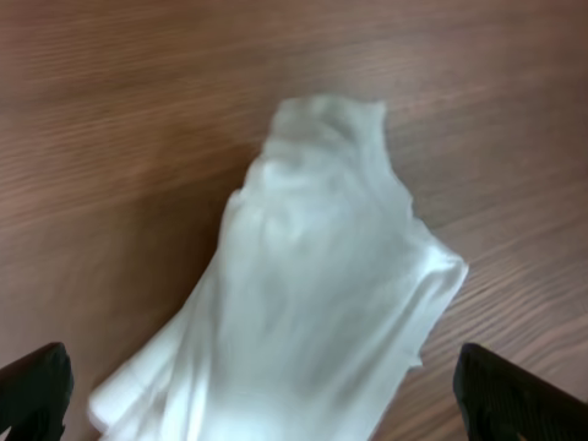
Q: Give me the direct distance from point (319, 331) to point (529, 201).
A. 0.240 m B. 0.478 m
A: A.
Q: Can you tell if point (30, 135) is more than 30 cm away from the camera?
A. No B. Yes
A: A.
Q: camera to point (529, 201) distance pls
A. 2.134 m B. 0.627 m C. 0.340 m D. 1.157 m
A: C.
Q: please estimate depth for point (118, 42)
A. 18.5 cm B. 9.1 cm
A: A.
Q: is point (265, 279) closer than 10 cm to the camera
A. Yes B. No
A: B.
